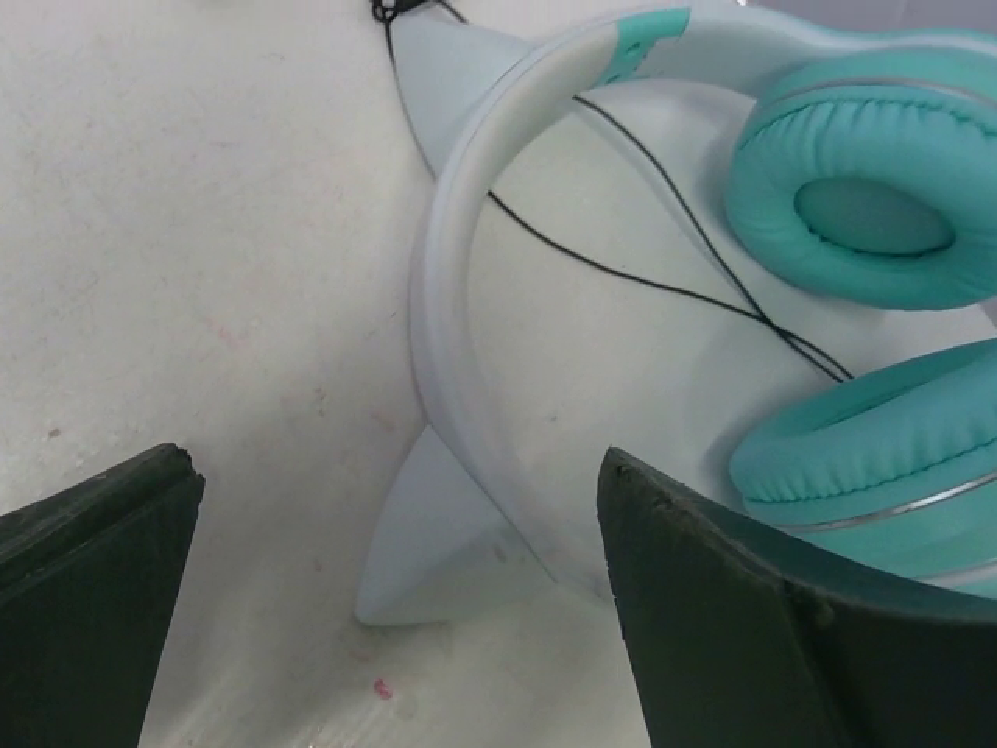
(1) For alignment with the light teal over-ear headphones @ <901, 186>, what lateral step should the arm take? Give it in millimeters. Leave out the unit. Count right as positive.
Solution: 130
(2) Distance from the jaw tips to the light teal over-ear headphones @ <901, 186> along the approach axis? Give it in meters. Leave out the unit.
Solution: 0.068
